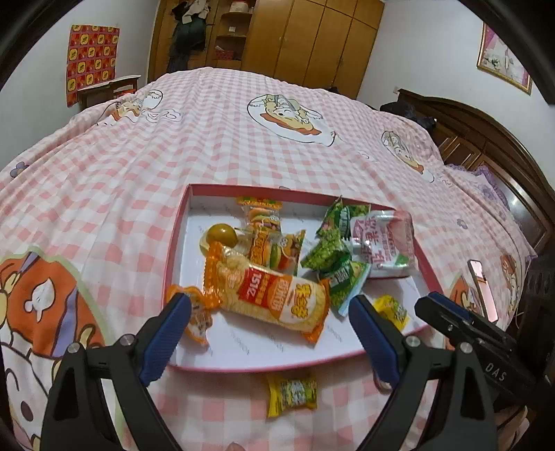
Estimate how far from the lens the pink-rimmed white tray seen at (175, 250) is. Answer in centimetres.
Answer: Roughly 16.1 cm.
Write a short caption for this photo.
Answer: Robot gripper over a bed with snack packets
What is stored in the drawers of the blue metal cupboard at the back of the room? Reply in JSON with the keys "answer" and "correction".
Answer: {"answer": null, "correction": "The cupboard at the back is brown and looks wooden, not blue metal, and what is stored inside its closed parts can't be seen."}
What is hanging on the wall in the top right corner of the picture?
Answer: A framed picture
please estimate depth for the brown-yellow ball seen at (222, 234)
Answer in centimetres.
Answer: 18.7 cm from the camera.
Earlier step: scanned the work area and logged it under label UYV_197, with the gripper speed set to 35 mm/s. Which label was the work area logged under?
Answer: UYV_197
